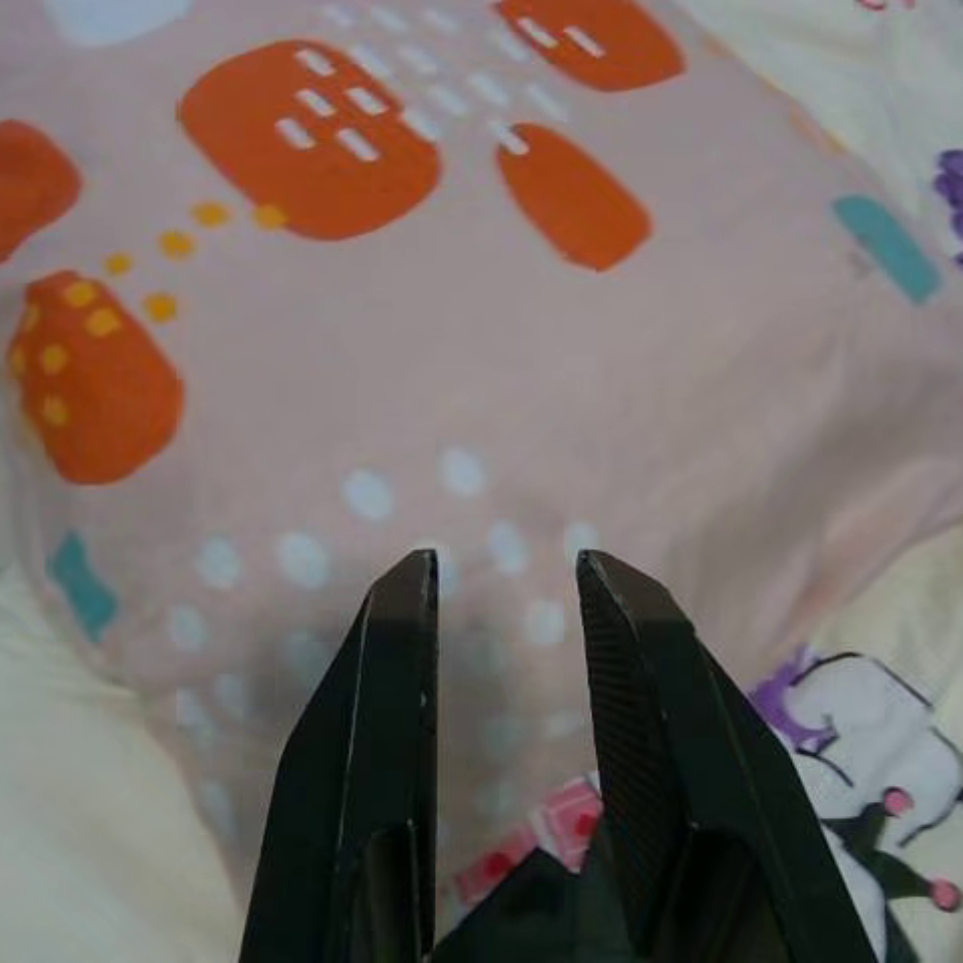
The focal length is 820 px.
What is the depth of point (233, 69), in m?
0.275
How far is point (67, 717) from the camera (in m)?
0.262
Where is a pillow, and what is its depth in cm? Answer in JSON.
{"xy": [326, 289], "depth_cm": 23.4}
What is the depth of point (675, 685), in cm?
8.1
